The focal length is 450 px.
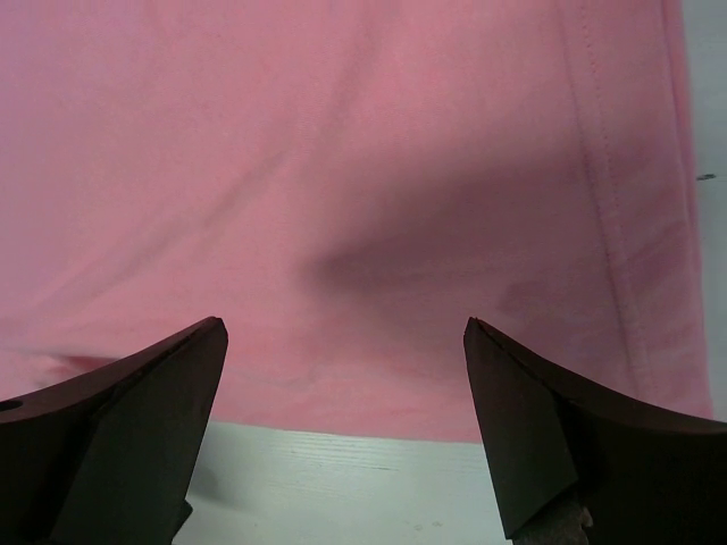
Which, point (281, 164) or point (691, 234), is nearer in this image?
point (691, 234)

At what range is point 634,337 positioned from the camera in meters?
0.159

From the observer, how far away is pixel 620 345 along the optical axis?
163mm

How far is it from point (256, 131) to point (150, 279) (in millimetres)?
115

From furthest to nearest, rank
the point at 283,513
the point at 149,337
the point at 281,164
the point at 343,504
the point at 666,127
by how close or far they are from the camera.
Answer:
the point at 283,513
the point at 343,504
the point at 149,337
the point at 281,164
the point at 666,127

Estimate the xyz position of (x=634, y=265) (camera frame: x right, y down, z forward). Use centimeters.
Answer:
(8.9, -0.5, 14.6)

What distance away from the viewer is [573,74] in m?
0.123

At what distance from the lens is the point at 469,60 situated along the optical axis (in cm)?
13.1

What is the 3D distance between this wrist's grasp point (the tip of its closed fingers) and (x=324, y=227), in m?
0.050

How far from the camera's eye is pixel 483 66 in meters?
0.130

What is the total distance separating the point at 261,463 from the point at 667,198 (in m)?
0.279

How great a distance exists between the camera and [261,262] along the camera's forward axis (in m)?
0.202

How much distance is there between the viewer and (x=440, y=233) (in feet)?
0.538

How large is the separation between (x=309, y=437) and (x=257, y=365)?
0.058 metres

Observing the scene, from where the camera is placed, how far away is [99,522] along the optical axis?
80mm

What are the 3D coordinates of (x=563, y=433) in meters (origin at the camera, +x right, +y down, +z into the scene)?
(0.035, 0.027, 0.078)

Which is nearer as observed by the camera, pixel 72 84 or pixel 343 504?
pixel 72 84

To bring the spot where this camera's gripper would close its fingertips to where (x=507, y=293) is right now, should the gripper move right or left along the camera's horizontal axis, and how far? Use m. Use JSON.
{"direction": "right", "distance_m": 0.060}

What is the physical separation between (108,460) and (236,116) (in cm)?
12.8

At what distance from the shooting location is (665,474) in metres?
0.053

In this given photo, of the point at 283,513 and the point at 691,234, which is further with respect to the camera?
the point at 283,513

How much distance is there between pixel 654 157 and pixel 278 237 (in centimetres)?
13.8

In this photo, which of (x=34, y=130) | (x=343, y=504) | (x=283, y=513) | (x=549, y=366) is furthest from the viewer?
(x=283, y=513)

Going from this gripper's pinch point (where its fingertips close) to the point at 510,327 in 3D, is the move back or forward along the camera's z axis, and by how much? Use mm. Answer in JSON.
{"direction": "forward", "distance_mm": 26}

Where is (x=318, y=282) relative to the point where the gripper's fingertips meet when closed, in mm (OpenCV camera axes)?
(-14, -15, 48)

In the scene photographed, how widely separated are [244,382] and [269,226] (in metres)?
0.109

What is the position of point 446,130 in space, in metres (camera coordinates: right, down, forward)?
(0.027, -0.048, 0.143)
